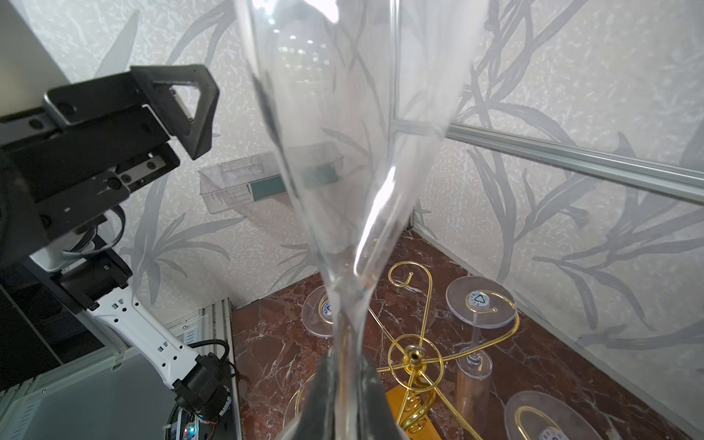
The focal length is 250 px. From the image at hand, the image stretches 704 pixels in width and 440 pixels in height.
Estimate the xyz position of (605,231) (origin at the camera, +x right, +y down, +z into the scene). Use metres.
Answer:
(0.501, 0.017, 0.471)

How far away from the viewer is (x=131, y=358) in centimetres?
69.7

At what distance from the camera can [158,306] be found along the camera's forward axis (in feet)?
2.437

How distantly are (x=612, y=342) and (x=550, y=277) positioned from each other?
150 mm

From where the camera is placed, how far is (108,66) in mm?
495

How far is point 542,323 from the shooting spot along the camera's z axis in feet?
2.053

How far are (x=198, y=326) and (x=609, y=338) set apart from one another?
102.9 cm

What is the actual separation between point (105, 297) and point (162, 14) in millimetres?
517

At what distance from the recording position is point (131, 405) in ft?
1.947

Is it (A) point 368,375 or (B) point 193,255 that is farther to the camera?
(B) point 193,255

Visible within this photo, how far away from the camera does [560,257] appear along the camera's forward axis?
1.831 feet

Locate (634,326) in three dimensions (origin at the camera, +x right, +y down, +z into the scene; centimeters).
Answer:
(56.2, 18.7, 47.6)

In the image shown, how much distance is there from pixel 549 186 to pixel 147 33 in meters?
0.887

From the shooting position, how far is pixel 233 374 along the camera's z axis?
0.608 m

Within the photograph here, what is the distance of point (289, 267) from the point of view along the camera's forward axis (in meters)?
0.891

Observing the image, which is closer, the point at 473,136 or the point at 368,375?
the point at 368,375

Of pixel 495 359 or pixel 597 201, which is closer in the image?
pixel 597 201
